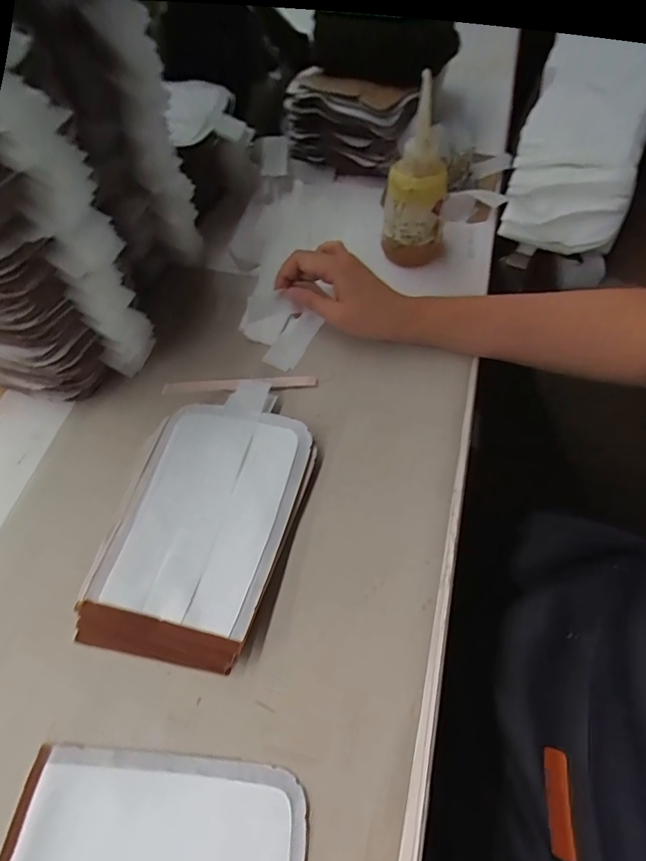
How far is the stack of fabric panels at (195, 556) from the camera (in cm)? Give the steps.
Edges: (244, 411), (146, 657)
Physical span ≈ 21.4 cm
Apparent span = sqrt((244 - 146)^2 + (657 - 411)^2) = 265 px
Focal length ≈ 460 px
Depth = focal length * physical span / apparent span = 460 * 21.4 / 265 = 37.1 cm
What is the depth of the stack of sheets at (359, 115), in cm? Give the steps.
Edges: (283, 101), (408, 127)
Physical span ≈ 16.1 cm
Apparent span = sqrt((408 - 283)^2 + (127 - 101)^2) = 128 px
Depth = focal length * physical span / apparent span = 460 * 16.1 / 128 = 57.9 cm
